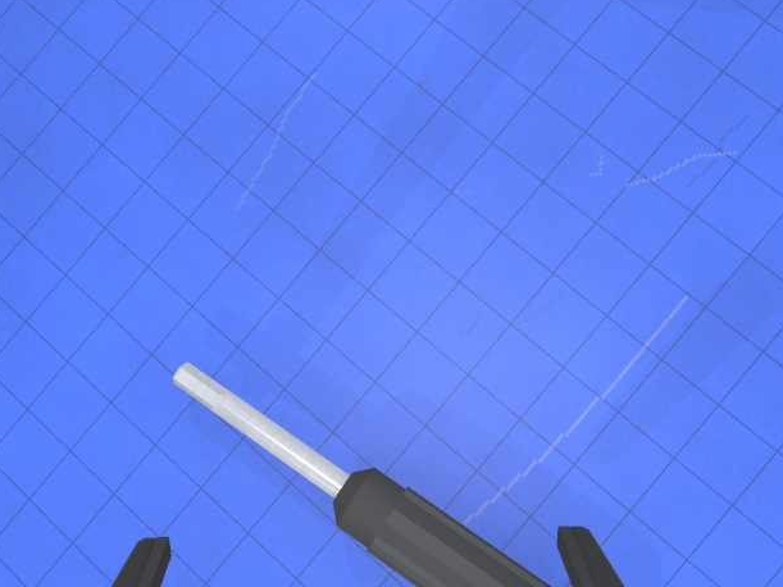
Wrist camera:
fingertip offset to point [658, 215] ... Right 2.3 inches, up 2.0 inches, forward 1.2 inches.
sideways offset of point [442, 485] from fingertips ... Right 0.6 inches.
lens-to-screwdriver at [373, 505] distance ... 5.3 inches.
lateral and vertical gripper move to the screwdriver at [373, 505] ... Right 0.1 inches, up 0.2 inches.
